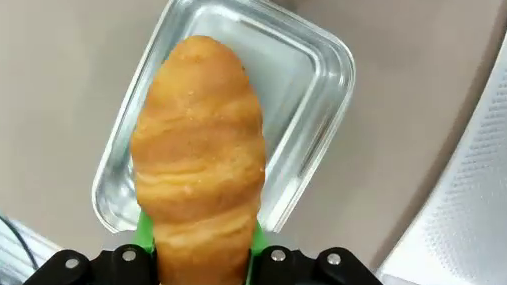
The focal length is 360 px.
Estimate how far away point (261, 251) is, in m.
0.106
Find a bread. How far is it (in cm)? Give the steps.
Position in the image: (197, 146)
Endpoints: (136, 184), (262, 184)
Span in pixels = 262 − 136 = 126 px
Real span ≈ 3.9 cm
Distance from the camera = focal length × real span / span in pixels = 360 × 3.9 / 126 = 11.1 cm
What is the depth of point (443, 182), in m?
0.273
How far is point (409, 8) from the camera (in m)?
0.250
